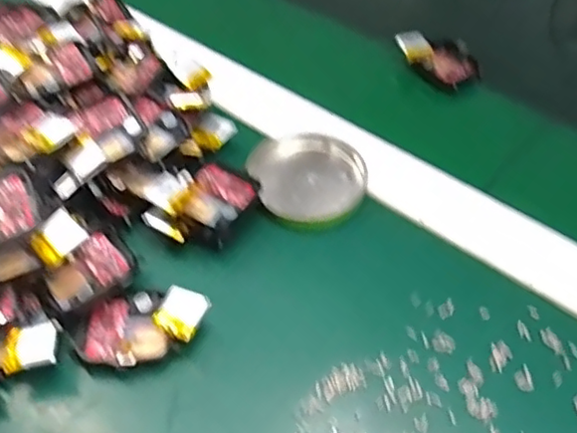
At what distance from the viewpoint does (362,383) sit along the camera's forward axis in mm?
274

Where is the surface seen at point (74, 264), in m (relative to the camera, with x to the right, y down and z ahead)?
(-0.102, 0.023, 0.294)

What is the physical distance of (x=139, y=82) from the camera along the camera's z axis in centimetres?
36.6

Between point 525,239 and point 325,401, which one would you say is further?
point 525,239

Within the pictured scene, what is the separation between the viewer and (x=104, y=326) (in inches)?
11.10

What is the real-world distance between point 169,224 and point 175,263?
2.1 cm

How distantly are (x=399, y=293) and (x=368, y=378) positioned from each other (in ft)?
0.163

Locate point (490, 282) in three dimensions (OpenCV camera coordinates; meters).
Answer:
(0.103, 0.033, 0.310)

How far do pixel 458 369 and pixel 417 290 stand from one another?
0.045 m

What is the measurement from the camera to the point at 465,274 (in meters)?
0.313

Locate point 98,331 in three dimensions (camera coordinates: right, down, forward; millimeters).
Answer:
(-86, 52, 280)

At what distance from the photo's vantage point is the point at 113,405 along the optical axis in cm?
27.1

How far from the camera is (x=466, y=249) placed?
32.7 cm

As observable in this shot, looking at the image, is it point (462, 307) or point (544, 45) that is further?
point (544, 45)

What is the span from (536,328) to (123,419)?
194 millimetres

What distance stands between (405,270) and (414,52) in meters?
0.180

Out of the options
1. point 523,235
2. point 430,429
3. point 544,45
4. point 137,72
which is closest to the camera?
point 430,429

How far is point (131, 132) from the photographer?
1.056ft

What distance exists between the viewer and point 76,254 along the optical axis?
29.6 cm

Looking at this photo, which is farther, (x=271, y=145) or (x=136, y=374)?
(x=271, y=145)

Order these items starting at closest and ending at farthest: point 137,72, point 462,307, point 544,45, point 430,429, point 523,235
point 430,429, point 462,307, point 523,235, point 137,72, point 544,45

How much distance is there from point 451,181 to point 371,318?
0.355ft

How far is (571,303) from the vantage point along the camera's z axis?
0.996 ft
